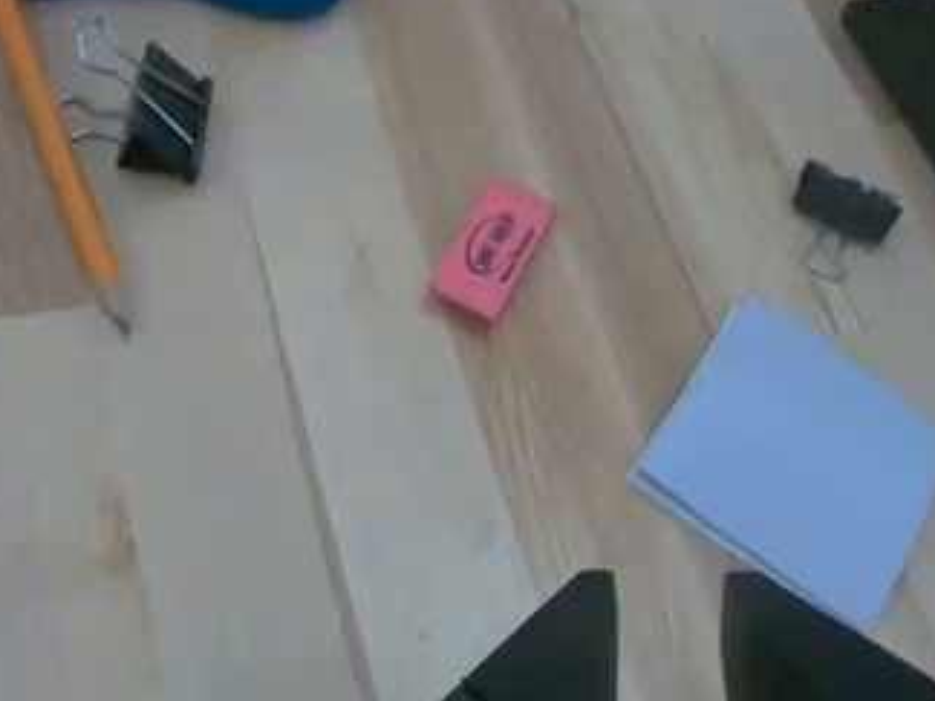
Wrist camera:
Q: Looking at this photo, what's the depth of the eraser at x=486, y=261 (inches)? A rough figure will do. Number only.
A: 10
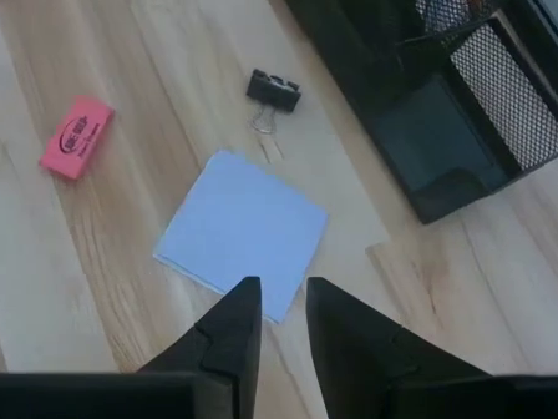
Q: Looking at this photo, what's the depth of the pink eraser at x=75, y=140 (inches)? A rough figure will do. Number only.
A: 8
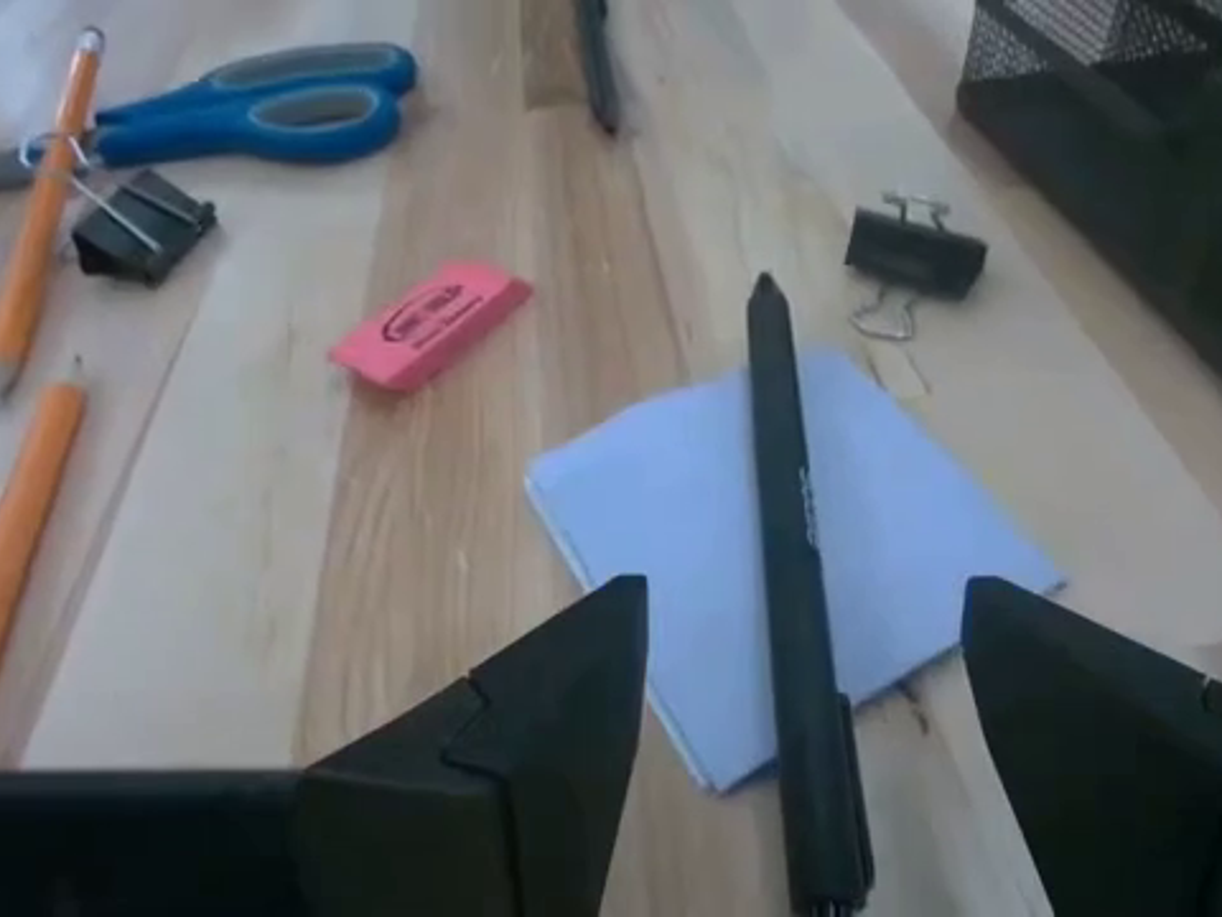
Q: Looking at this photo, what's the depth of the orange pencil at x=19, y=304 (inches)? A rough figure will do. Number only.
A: 8
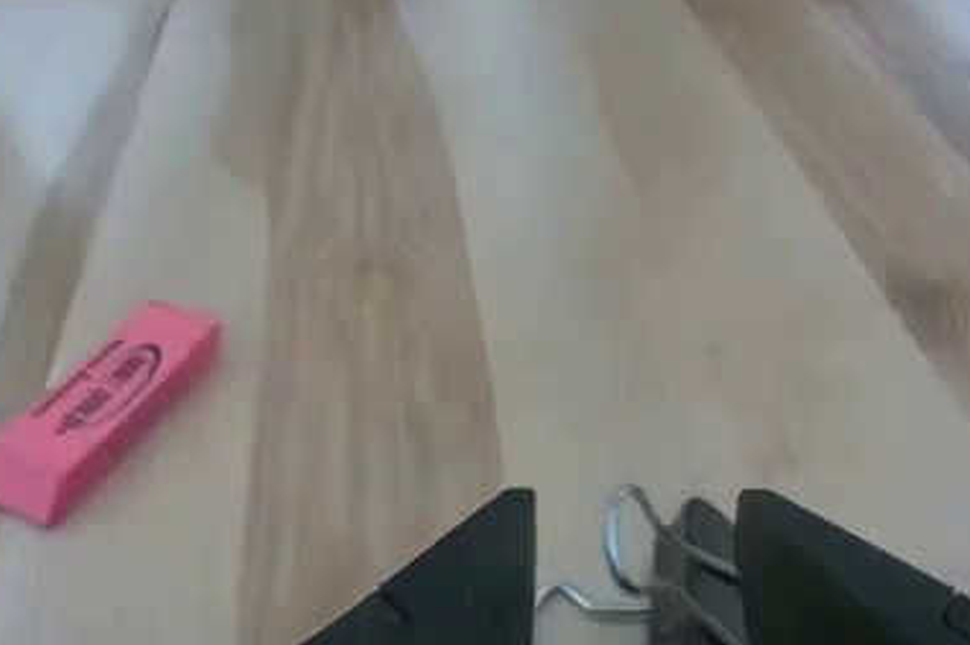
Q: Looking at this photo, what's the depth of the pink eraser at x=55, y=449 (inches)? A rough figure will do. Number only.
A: 6
